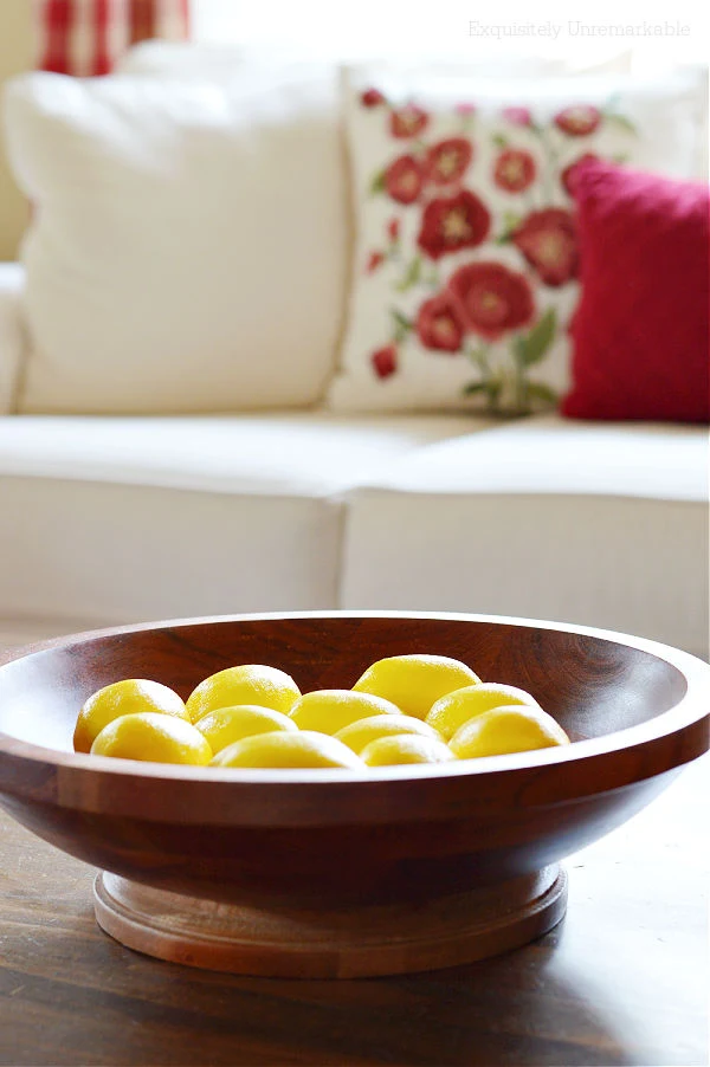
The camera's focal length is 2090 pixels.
- please estimate depth for the yellow lemon at pixel [288, 751]
Answer in inches. Tell me briefly.
- Roughly 44.0 inches from the viewpoint.
- Does the camera see pixel [218, 628] from a shorter distance than pixel [395, 871]? Yes or no?
- no
- How much distance separates the camera from the bowl pedestal base (inches)? Tell me briefly.
- Roughly 45.3 inches from the viewpoint.
- Is the separation between the pile of lemon at pixel [318, 719] and the camera under 30 inches? Yes or no?
- no
- How much distance separates the camera from pixel [324, 910] (inches)? Tell me briefly.
- I'd say 44.5 inches.
- What's the depth to pixel [583, 654] (inches)? Tell me briefly.
- Around 53.8 inches.
